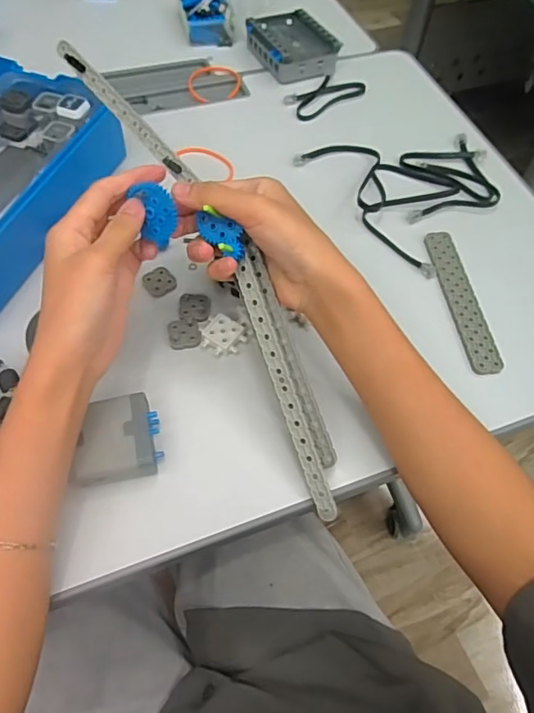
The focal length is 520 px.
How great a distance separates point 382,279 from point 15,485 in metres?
0.343

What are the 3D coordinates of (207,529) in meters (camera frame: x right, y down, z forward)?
(-0.041, 0.118, 0.352)

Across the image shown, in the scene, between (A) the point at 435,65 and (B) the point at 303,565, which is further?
(A) the point at 435,65

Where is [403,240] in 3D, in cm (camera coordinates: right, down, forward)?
(12.9, -11.0, 48.8)

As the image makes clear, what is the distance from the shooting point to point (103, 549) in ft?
1.096

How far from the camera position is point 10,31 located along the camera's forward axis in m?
0.639

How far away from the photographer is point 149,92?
58.4 cm

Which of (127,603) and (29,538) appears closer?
(29,538)

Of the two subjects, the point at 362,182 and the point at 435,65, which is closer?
the point at 362,182

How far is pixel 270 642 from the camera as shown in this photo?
429 mm

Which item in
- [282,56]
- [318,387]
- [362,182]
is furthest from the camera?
[282,56]

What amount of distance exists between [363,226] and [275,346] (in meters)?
0.199

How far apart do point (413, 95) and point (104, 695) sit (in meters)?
0.677

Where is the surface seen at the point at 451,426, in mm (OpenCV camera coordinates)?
(119, 45, 332)

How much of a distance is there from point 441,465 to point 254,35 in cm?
55.3

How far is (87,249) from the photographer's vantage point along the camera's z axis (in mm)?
310

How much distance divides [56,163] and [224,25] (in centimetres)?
34.8

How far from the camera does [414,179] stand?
20.71 inches

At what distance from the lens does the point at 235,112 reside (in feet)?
1.890

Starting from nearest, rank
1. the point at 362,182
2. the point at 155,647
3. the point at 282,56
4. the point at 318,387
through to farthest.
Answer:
the point at 318,387 < the point at 155,647 < the point at 362,182 < the point at 282,56

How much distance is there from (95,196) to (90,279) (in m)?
0.064

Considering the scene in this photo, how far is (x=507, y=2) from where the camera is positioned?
1.144m

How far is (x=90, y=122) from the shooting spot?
452 mm
